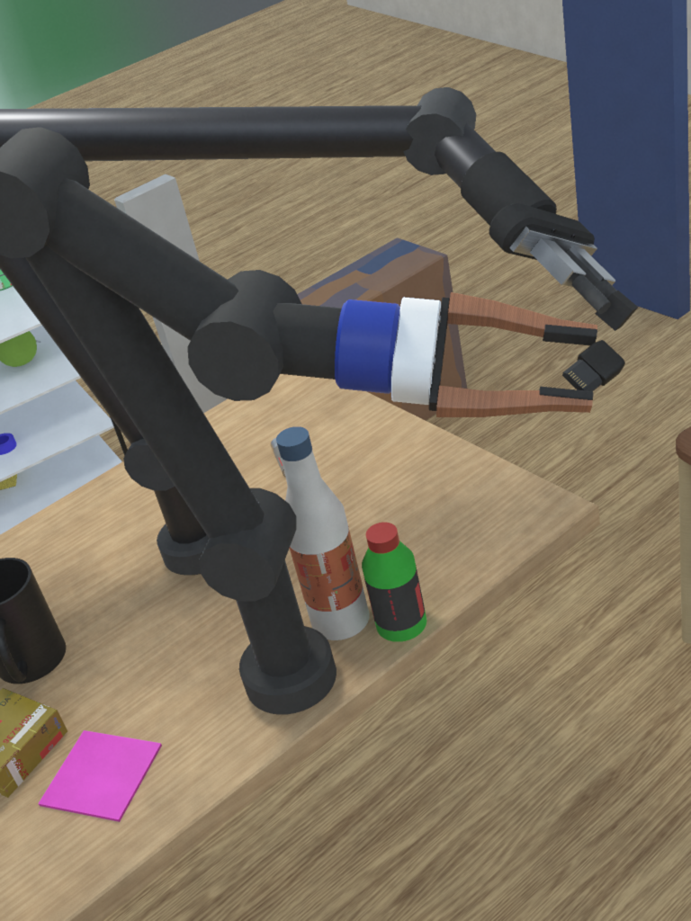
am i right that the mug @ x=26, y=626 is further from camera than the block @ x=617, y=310 yep
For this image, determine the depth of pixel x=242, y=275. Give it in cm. ~85.8 cm
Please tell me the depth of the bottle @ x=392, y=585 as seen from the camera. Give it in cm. ~108.8 cm
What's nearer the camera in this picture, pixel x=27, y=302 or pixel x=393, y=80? pixel x=27, y=302
